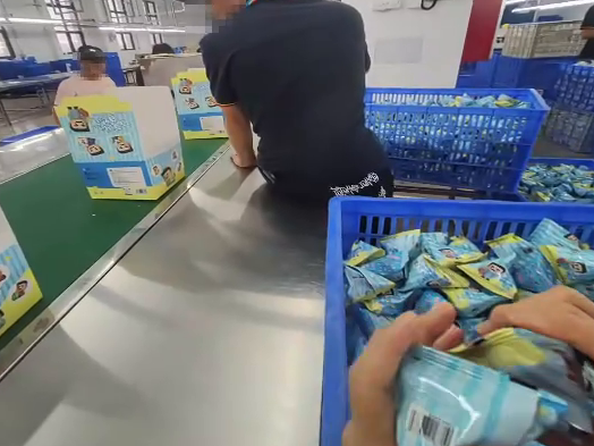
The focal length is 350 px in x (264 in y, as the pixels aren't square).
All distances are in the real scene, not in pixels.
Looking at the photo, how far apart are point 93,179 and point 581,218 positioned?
3.245 ft

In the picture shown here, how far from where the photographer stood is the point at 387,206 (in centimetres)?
61.5

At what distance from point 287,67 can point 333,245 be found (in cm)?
51.3

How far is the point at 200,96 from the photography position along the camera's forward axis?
1.22 m

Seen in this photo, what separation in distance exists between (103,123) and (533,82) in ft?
11.61

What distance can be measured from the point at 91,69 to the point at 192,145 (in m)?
1.10

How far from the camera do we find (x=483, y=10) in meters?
1.90

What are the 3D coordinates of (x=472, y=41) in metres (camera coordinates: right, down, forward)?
(1.065, -1.452, 2.055)

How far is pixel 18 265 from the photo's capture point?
0.53m

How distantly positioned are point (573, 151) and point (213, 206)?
2.90 meters

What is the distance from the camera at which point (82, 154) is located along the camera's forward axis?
80.9 centimetres

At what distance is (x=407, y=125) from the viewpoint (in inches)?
49.73

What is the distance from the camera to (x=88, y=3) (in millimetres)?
4773

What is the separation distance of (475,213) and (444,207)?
1.76 inches

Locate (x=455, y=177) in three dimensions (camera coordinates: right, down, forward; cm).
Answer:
(55.1, -22.7, 134.8)

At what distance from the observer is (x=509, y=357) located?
21.5cm

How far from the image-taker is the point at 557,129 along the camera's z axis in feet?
9.66

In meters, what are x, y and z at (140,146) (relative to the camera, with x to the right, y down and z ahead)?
(-0.380, -0.239, 0.782)
